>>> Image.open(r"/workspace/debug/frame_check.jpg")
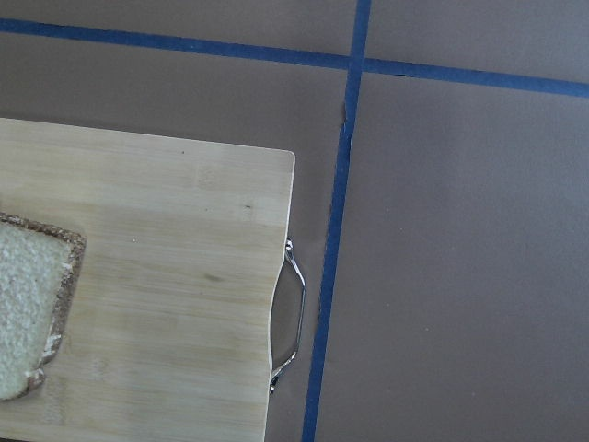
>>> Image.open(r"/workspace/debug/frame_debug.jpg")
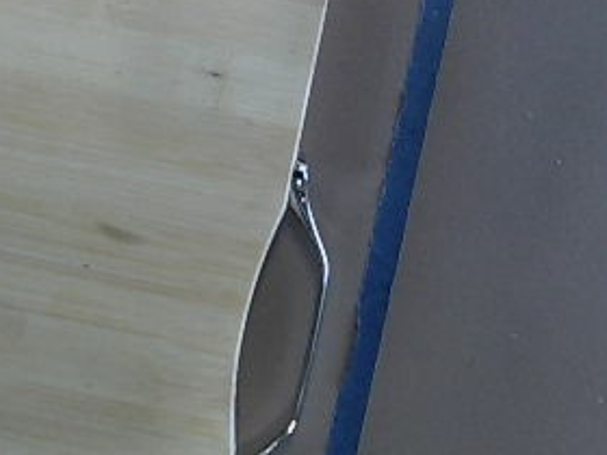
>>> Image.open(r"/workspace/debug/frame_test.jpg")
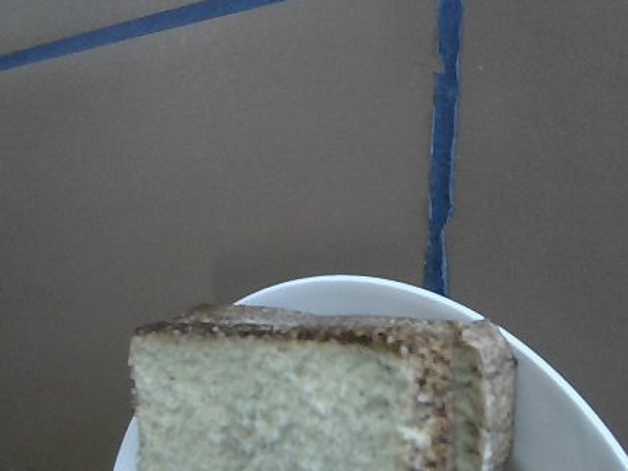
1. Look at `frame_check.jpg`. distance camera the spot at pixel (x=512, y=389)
32.6 cm
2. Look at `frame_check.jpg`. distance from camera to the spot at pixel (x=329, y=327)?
32.6 cm
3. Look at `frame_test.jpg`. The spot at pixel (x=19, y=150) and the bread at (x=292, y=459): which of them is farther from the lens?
The spot at pixel (x=19, y=150)
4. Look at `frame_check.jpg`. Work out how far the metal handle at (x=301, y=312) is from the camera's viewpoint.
32.5 cm
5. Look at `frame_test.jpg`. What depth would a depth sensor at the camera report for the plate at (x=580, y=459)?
16.4 cm
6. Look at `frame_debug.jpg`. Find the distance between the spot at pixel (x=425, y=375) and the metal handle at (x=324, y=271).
4.8 cm
